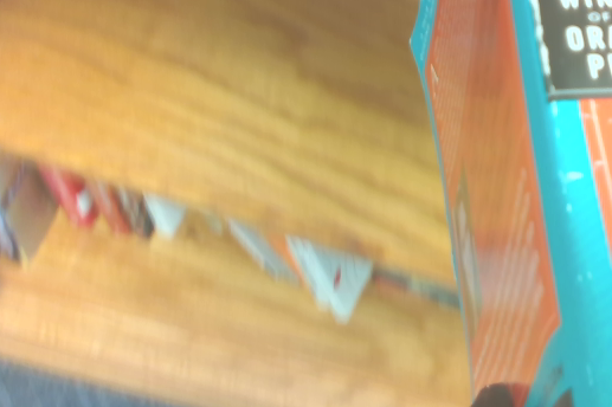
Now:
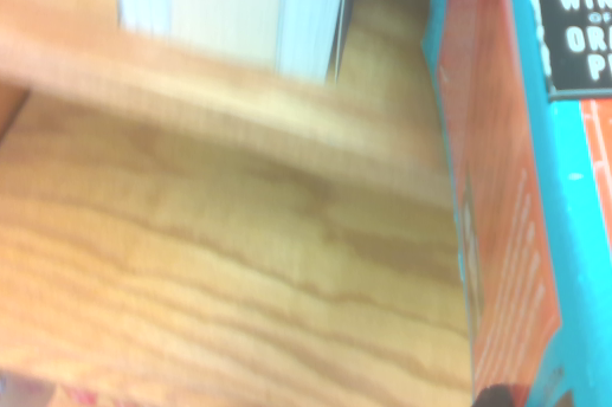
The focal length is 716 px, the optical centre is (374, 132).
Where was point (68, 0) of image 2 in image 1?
out of view
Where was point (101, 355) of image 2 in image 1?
[105, 149]
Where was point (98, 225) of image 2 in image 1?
[102, 46]
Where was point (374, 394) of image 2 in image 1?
[334, 197]
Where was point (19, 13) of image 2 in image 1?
out of view
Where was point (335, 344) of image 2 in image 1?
[303, 158]
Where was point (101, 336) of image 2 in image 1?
[105, 135]
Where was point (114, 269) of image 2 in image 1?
[115, 83]
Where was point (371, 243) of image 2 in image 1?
[338, 81]
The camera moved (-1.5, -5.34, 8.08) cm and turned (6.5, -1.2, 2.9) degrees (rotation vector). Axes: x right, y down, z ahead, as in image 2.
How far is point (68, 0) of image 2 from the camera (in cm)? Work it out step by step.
Same point in image 1: out of view, so can't triangulate
Depth by eye ≈ 23.2 cm
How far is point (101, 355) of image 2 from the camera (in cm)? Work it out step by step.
Same point in image 1: (105, 149)
Lens distortion: small
Without the rotation = (105, 149) rotated by (-6.5, 1.2, -2.9) degrees = (123, 244)
Parallax in y = 244 - 355 = -111 px
Pixels from centre = 244 - 132 = 112 px
Depth = (focal length * move down - pixels from centre * move ahead) / parallax = (716 * (-5.34) - 112 * 8.08) / (-111) = (-3823.44 - 904.96) / (-111) = -4728.4 / (-111) = 42.6 cm
